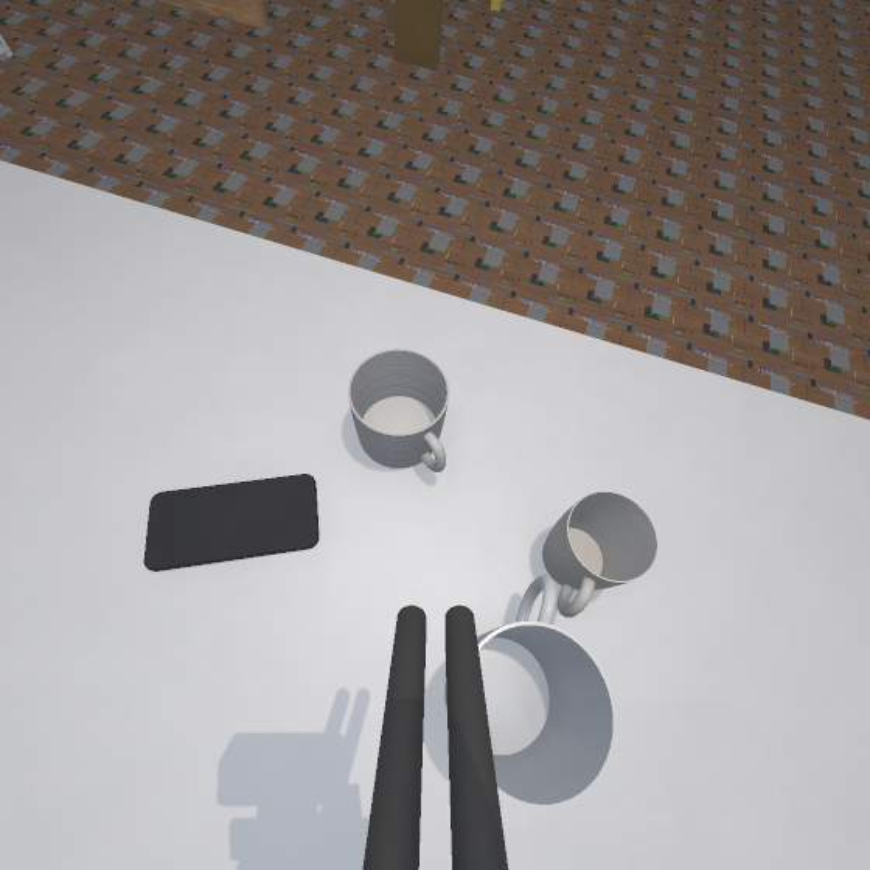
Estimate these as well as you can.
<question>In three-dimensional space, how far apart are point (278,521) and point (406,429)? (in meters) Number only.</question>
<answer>0.155</answer>
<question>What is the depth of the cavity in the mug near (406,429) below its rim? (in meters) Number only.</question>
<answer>0.080</answer>
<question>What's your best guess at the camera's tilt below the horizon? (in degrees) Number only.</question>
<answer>64</answer>
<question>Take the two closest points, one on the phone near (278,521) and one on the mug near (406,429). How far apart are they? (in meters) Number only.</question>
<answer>0.057</answer>
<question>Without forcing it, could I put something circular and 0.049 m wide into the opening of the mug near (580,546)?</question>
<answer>yes</answer>
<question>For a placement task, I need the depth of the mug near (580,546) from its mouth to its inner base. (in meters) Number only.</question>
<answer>0.090</answer>
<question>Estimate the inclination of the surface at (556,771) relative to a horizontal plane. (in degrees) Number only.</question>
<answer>89</answer>
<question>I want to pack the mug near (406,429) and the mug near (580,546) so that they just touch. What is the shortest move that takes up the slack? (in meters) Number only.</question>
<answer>0.110</answer>
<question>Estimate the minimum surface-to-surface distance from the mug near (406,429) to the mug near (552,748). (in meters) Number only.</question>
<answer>0.124</answer>
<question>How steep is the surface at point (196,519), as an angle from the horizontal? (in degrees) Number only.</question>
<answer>0</answer>
